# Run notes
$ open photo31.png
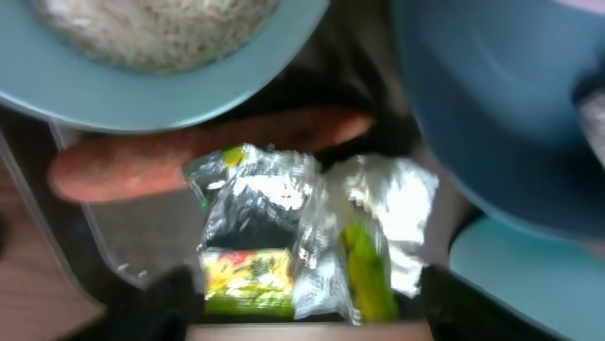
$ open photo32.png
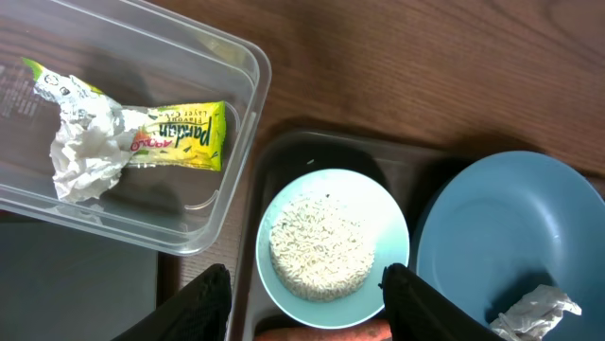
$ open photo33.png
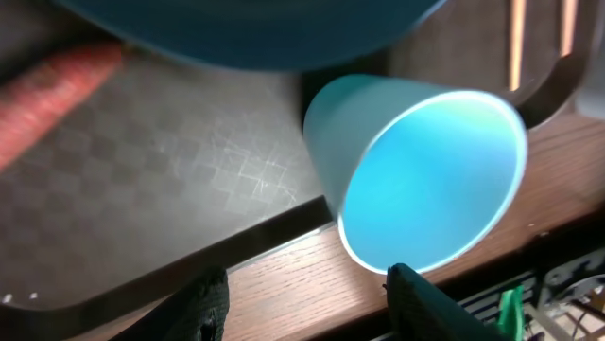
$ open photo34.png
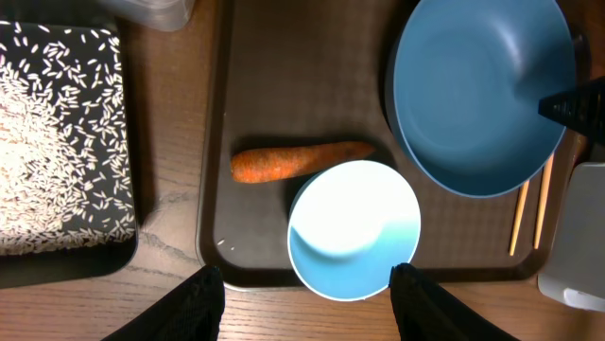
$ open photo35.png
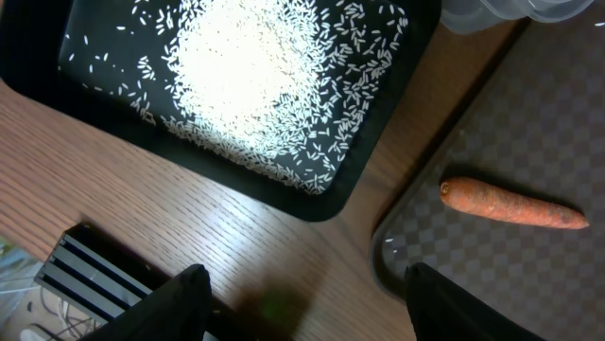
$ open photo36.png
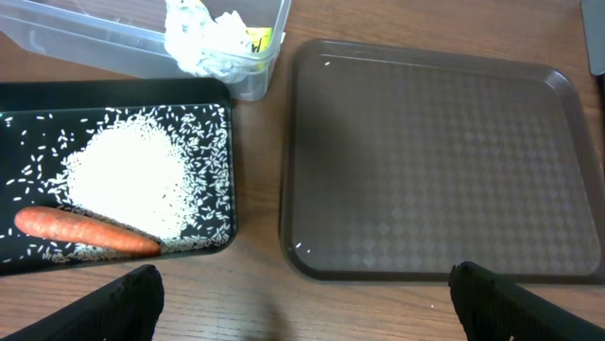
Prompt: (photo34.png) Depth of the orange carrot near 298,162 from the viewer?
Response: 26 centimetres

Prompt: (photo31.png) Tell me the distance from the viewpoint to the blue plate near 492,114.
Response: 13 centimetres

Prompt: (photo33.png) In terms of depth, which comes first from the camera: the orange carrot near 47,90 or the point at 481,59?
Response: the orange carrot near 47,90

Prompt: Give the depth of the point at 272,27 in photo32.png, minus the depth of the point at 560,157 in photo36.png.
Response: -11 centimetres

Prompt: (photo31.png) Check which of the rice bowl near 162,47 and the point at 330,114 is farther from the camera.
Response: the point at 330,114

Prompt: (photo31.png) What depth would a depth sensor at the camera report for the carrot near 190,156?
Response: 12 centimetres

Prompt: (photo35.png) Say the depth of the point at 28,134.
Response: 27 centimetres

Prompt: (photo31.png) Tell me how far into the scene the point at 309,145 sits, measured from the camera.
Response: 12 centimetres

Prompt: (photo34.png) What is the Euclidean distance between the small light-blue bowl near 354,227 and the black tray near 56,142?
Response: 26 centimetres

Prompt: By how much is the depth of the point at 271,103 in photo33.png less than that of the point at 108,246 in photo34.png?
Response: 8 centimetres

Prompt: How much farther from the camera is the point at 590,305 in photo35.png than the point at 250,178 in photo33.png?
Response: 10 centimetres

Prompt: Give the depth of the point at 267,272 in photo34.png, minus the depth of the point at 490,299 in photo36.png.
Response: 21 centimetres

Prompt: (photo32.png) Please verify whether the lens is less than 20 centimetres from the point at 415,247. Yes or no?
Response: no

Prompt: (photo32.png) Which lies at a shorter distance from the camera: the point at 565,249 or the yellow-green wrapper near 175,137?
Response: the yellow-green wrapper near 175,137

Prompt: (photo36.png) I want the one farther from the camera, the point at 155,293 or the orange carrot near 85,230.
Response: the orange carrot near 85,230

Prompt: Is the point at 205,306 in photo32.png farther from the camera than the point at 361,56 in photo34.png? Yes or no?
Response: no

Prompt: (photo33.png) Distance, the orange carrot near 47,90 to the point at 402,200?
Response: 16 centimetres

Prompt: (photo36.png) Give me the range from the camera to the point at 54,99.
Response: 33 centimetres

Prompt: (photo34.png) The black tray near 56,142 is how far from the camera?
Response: 23 centimetres

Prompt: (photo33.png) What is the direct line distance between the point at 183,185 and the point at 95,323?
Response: 11 centimetres

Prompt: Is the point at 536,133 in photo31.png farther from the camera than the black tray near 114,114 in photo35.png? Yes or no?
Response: no

